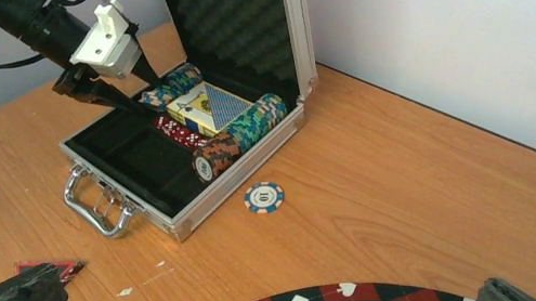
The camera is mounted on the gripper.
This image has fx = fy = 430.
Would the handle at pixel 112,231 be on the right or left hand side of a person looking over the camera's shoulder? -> left
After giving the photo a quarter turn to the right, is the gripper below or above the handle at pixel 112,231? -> below
